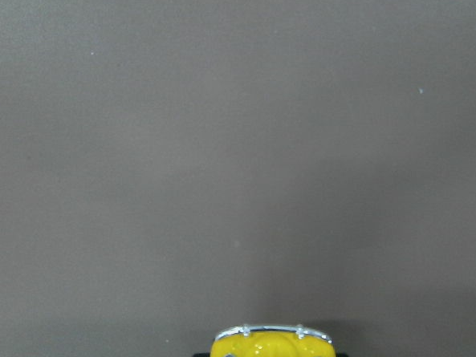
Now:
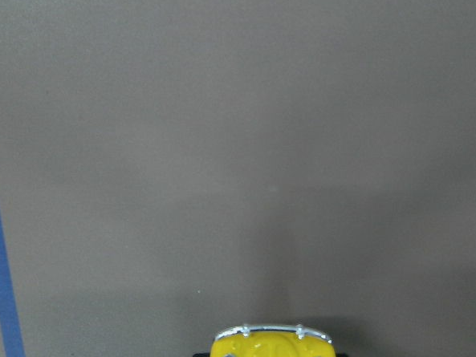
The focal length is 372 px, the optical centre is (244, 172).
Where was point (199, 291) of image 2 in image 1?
[167, 339]
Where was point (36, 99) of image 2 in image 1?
[18, 160]
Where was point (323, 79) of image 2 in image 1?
[280, 146]
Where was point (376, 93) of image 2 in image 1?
[327, 159]
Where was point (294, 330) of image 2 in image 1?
moved
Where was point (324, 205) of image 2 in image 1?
[283, 258]
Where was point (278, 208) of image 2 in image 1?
[242, 261]
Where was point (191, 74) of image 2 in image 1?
[163, 140]
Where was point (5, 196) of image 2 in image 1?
out of view
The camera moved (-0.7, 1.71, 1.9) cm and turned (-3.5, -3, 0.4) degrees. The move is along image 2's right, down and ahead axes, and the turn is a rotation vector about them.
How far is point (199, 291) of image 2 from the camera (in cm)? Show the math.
Match in image 1: (167, 339)
Lens distortion: small
With the camera's turn undone = (167, 339) rotated by (3.5, 3, -0.4) degrees = (190, 311)
Parallax in y = 311 - 291 = 20 px
Pixels from centre = 311 - 172 = 139 px
Depth = (focal length × move down - pixels from centre × move ahead) / parallax = (372 × 1.71 - 139 × 1.9) / 20 = (636.12 - 264.1) / 20 = 372.02 / 20 = 18.6 cm
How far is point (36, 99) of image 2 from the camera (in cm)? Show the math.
Match in image 1: (18, 160)
Lens distortion: small
With the camera's turn undone = (18, 160) rotated by (3.5, 3, -0.4) degrees = (43, 139)
Parallax in y = 139 - 99 = 40 px
Pixels from centre = 139 - 172 = -33 px
Depth = (focal length × move down - pixels from centre × move ahead) / parallax = (372 × 1.71 - (-33) × 1.9) / 40 = (636.12 - (-62.7)) / 40 = 698.82 / 40 = 17.5 cm
